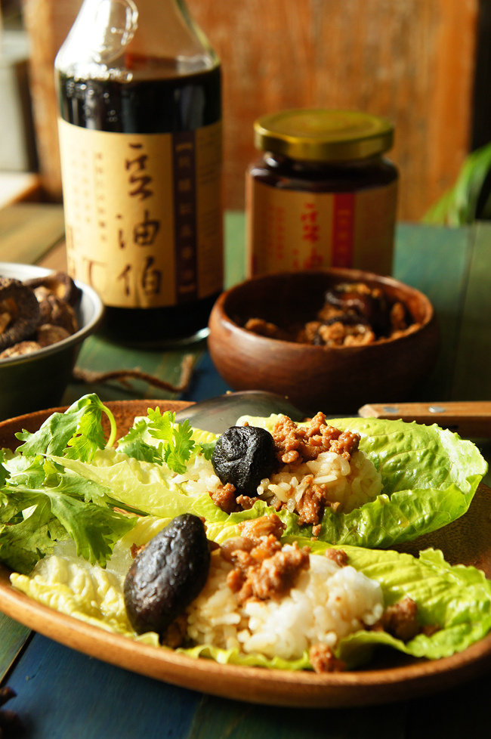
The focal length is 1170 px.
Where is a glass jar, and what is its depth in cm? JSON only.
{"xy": [322, 193], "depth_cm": 58.4}
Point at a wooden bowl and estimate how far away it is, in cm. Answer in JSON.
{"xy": [319, 363], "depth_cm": 50.1}
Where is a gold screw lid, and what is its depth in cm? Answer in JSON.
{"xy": [323, 134], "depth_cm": 59.1}
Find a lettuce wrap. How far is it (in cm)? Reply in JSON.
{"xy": [406, 481], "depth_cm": 44.6}
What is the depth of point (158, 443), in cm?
46.3
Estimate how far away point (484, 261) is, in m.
0.733
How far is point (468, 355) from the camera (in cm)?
60.5
